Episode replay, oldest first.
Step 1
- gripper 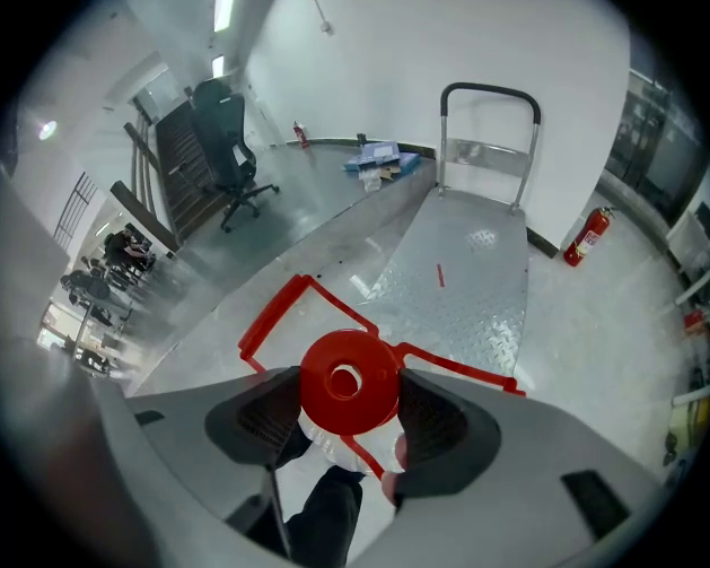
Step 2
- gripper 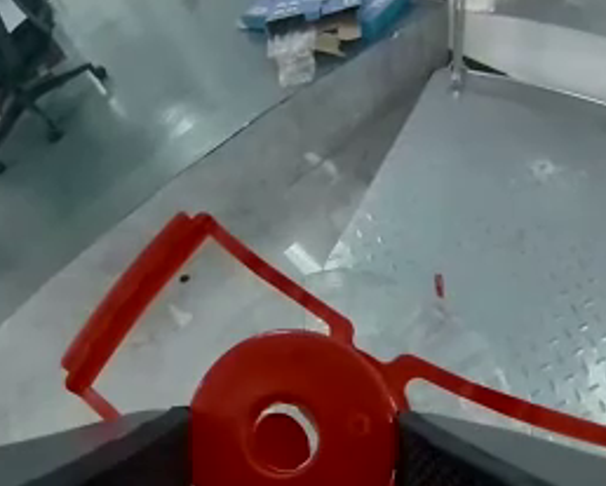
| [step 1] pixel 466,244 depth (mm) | 728 |
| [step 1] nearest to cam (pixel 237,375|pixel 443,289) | pixel 443,289 |
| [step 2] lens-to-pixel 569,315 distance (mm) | 530 |
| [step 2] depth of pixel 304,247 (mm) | 971 |
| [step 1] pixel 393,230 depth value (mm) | 1140 |
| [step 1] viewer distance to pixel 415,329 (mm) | 596 |
